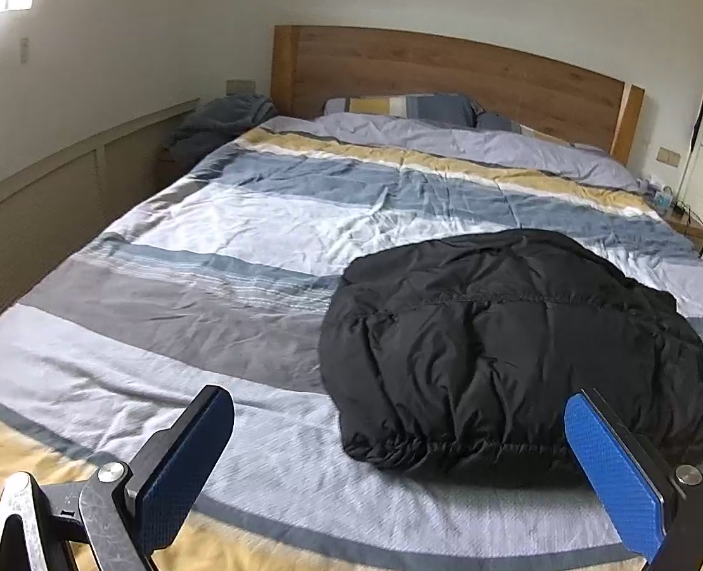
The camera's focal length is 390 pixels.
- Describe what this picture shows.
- A folded black puffy jacket lies on a large bed with striped bedding, with two blue-padded gripper fingers in the foreground.
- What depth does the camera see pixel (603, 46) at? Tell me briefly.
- I'd say 138.9 cm.
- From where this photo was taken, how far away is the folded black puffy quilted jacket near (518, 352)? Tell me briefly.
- I'd estimate 35.7 cm.
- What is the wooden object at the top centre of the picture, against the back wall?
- It is a wooden headboard.
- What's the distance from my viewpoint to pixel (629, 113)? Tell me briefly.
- It's 149.3 cm away.
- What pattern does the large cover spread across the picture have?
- It has wide stripes in blue, grey, white and yellow.
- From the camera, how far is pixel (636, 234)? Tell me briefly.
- 100.1 cm.
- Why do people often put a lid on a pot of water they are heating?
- The lid traps heat, so the water boils faster.
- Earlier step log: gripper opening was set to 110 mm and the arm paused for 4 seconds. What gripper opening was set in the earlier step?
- 110 mm
